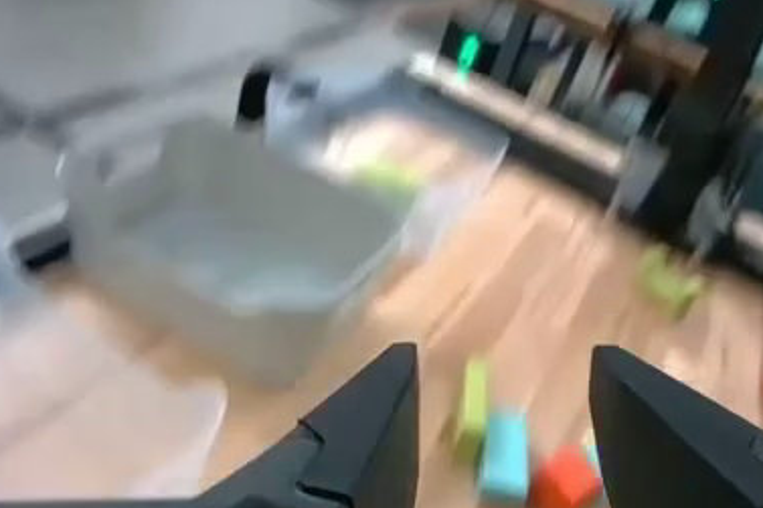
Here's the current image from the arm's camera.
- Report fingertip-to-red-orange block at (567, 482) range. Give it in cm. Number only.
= 30.8
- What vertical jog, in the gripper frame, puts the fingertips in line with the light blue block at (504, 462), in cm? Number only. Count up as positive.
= -19.9
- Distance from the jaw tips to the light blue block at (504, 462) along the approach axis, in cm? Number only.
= 24.5
